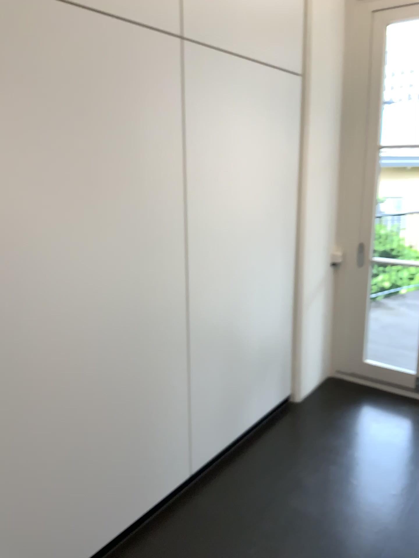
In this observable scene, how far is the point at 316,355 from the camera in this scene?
349 centimetres

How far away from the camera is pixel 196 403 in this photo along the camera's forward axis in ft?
7.94

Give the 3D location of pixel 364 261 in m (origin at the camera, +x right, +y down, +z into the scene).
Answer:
(1.12, -0.08, 3.40)

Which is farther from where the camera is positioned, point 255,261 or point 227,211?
point 255,261

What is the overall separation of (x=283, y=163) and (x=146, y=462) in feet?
6.00

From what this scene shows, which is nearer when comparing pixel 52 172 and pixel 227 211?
pixel 52 172

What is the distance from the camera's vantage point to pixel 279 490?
2393mm

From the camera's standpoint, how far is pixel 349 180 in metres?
3.34

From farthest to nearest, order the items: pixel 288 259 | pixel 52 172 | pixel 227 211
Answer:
pixel 288 259, pixel 227 211, pixel 52 172

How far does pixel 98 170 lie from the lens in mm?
1715

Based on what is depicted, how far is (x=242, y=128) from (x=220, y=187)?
1.15 feet

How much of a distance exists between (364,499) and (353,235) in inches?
69.9

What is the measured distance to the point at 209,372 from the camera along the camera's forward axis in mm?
2482

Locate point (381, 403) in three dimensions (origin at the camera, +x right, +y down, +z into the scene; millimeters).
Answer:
(1212, 913, 3297)

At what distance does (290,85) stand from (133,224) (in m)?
1.49

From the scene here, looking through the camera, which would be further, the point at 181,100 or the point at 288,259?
the point at 288,259

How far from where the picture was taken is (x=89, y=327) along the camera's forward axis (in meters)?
1.77

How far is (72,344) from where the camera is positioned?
1.72m

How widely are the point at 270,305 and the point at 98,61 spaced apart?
177 cm

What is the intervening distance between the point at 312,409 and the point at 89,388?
189cm

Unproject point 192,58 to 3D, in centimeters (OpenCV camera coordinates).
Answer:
(-7, -93, 205)

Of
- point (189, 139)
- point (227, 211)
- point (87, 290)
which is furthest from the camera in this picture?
point (227, 211)

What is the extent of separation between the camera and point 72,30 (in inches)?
61.0
